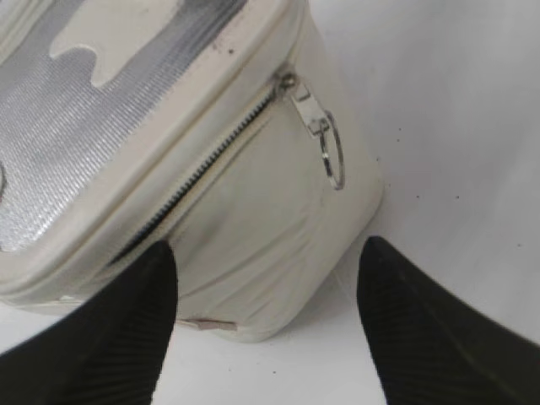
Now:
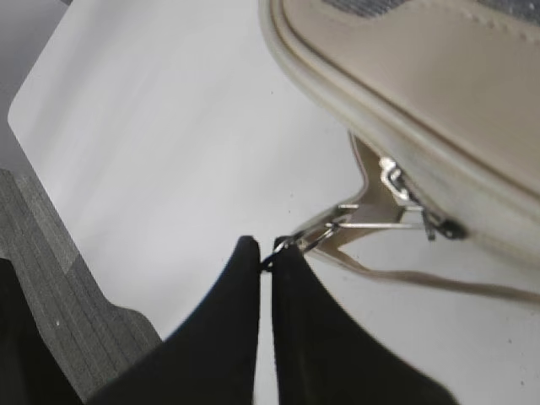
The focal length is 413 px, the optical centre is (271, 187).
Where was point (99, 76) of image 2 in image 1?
out of view
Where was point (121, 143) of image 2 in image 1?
out of view
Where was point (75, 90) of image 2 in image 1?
out of view
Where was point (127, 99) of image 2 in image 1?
out of view
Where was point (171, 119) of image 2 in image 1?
out of view
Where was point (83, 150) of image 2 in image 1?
out of view
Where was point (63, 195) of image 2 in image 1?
out of view
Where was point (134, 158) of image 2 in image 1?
out of view
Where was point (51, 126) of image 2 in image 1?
out of view
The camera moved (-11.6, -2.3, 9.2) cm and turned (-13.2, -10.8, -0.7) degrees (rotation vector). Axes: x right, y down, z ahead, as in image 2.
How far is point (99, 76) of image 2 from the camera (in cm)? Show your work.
Same point in image 1: out of view, so can't triangulate
Depth by eye ≈ 40.0 cm
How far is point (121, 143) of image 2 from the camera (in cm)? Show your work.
Same point in image 1: out of view, so can't triangulate
Depth by eye ≈ 36.1 cm
